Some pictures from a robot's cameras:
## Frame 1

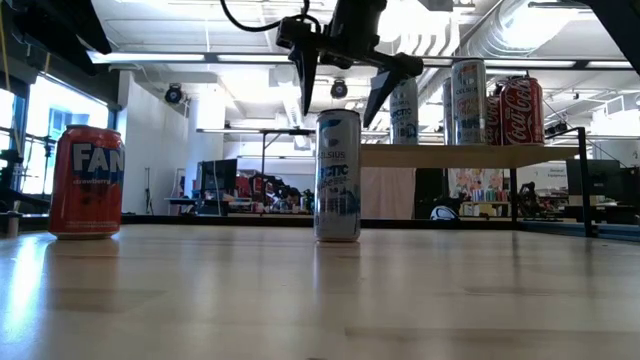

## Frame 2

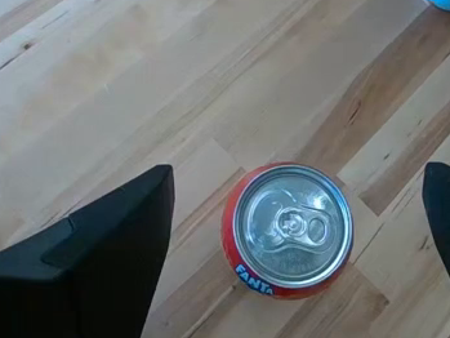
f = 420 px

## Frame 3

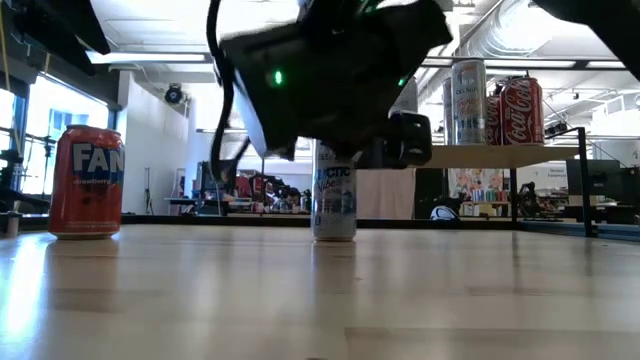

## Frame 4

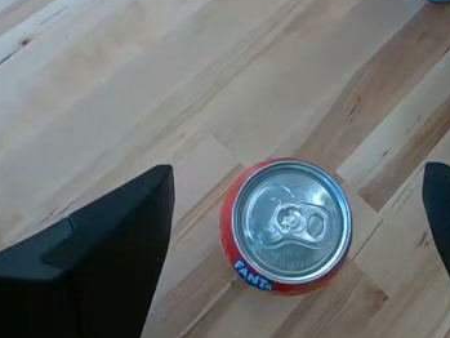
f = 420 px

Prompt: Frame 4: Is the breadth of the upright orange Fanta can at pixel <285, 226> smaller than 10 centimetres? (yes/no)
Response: Yes.

